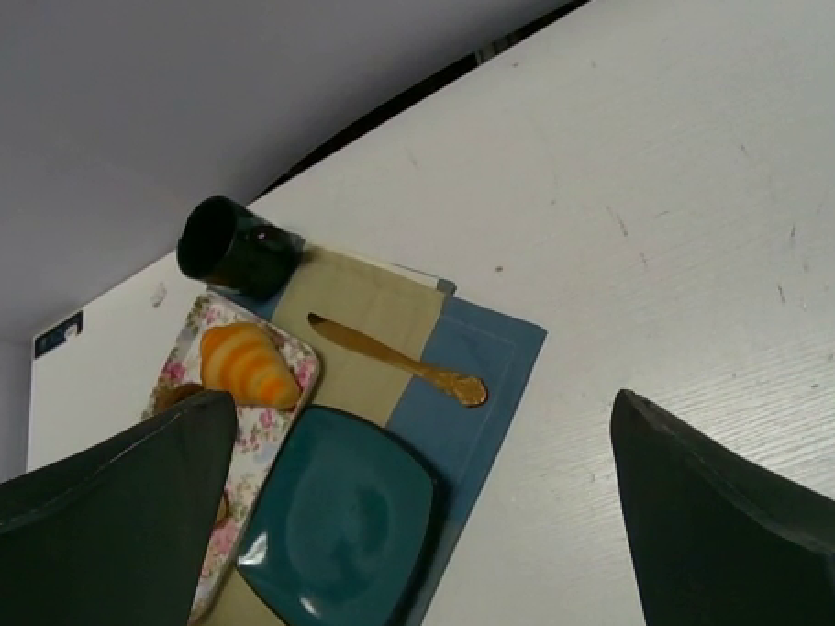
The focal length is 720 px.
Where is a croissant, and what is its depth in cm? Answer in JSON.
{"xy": [244, 366], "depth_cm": 69.9}
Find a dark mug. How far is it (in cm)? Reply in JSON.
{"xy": [228, 246], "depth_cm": 75.2}
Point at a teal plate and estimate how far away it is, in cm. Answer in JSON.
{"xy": [338, 535], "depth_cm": 61.9}
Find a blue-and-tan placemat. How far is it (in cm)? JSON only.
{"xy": [461, 336], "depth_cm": 62.5}
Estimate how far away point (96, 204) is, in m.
0.809
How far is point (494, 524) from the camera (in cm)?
56.3
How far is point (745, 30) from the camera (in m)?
0.569
